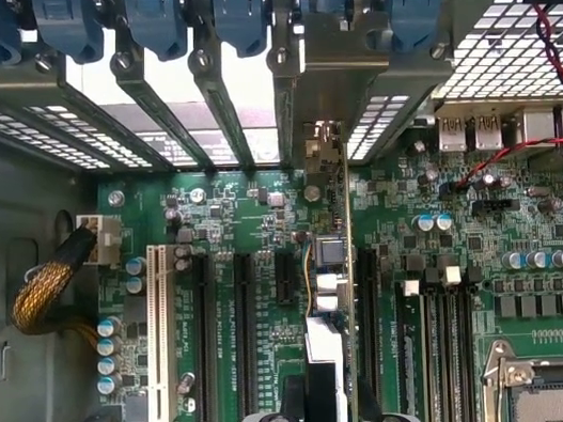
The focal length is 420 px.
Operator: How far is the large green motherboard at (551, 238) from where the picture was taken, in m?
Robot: 0.211 m or so.
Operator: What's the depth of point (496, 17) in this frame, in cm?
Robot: Maybe 12.1 cm.
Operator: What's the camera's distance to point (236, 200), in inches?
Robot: Looks like 8.6 in.
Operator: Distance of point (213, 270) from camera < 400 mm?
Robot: yep
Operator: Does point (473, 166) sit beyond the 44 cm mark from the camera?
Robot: nope
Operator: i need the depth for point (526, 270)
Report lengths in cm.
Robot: The camera is 20.9 cm from point (526, 270).
